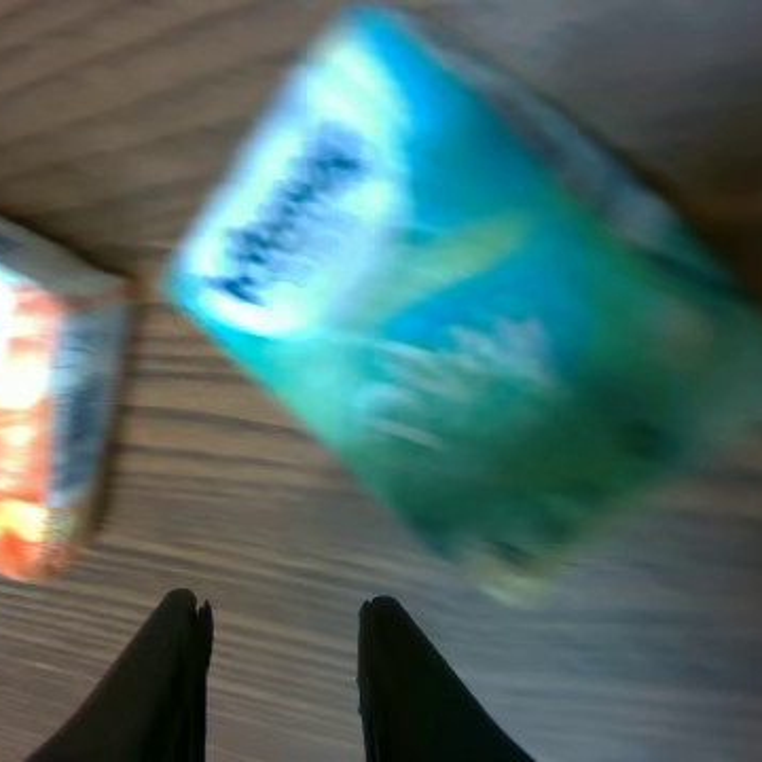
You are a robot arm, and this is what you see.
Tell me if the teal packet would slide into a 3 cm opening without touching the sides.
No

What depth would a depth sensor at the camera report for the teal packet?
It's roughly 8.8 cm from the lens.

